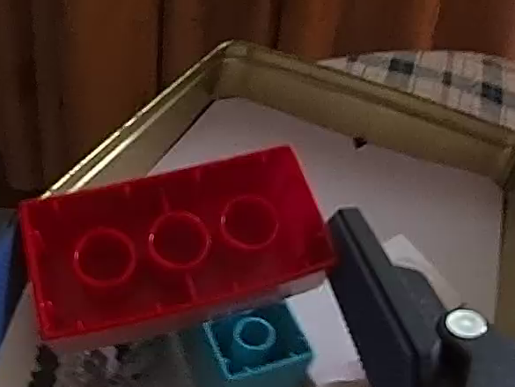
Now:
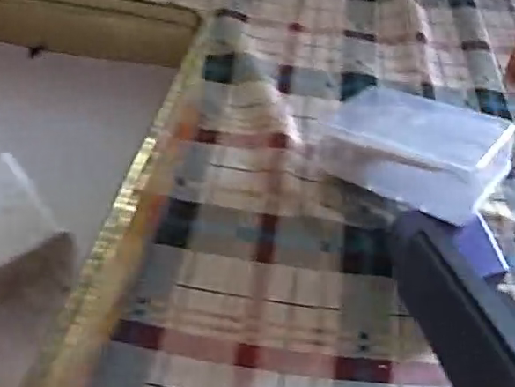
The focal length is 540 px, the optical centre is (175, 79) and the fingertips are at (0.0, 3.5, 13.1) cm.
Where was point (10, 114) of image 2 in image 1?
[362, 199]
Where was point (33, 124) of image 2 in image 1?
[383, 210]
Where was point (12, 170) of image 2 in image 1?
[411, 251]
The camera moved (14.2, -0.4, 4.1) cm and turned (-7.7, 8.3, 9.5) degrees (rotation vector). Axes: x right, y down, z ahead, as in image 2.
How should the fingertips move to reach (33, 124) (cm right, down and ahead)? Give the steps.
Match in image 1: (383, 210)
Lens distortion: too large to triangulate
Depth ≈ 24.2 cm
Right of the camera ≈ -6.6 cm
Down from the camera ≈ 2.1 cm
From the fingertips = (right, down, depth) - fingertips = (-6.6, 2.1, 24.2) - (0.0, 3.5, 13.1) = (-6.6, -1.4, 11.1) cm
Between the fingers? no
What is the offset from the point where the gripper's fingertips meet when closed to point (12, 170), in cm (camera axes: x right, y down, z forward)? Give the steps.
Match in image 1: (411, 251)
Lens distortion: too large to triangulate
Depth ≈ 19.4 cm
Right of the camera ≈ -6.1 cm
Down from the camera ≈ 3.4 cm
From the fingertips = (right, down, depth) - fingertips = (-6.1, 3.4, 19.4) - (0.0, 3.5, 13.1) = (-6.1, -0.1, 6.3) cm
Between the fingers? no
